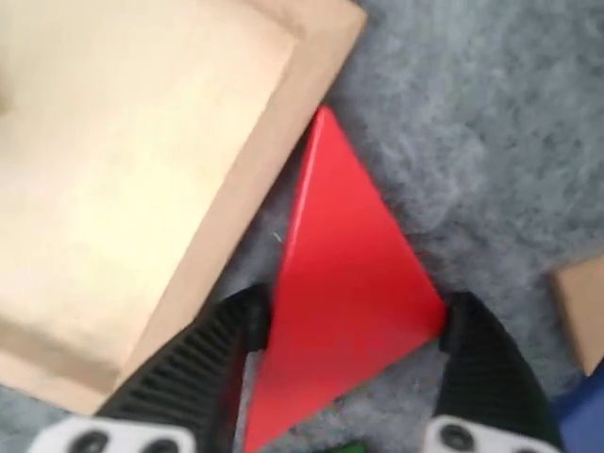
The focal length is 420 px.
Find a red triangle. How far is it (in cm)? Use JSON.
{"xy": [357, 302], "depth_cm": 11.0}
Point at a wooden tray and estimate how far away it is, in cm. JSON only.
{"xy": [154, 117], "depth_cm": 10.2}
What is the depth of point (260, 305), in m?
0.109
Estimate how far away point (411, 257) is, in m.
0.106
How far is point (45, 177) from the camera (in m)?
0.106
